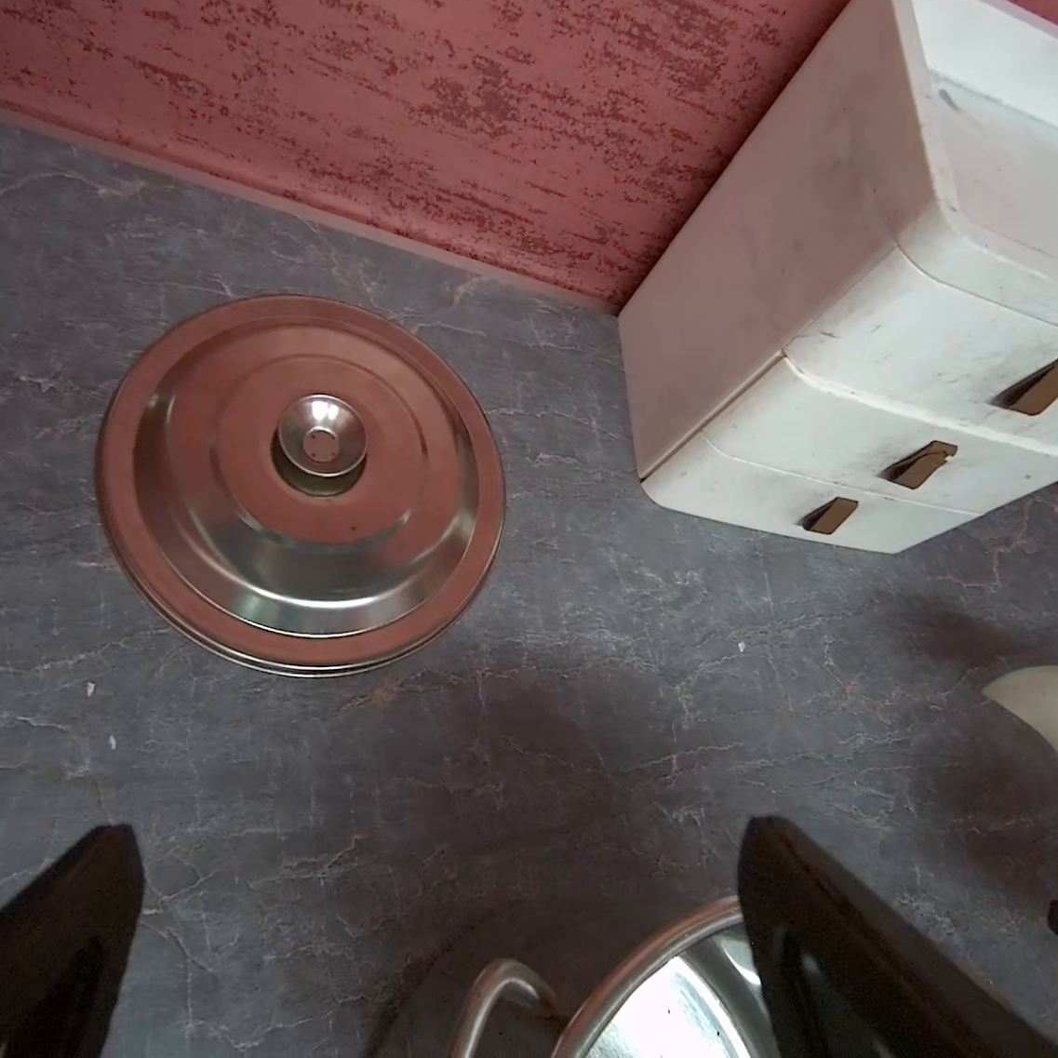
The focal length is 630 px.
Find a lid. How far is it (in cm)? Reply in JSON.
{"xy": [301, 470], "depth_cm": 38.9}
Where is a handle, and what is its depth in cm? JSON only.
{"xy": [1045, 385], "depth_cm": 35.2}
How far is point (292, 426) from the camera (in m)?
0.40
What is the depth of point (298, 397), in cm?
41.8
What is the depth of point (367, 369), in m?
0.45
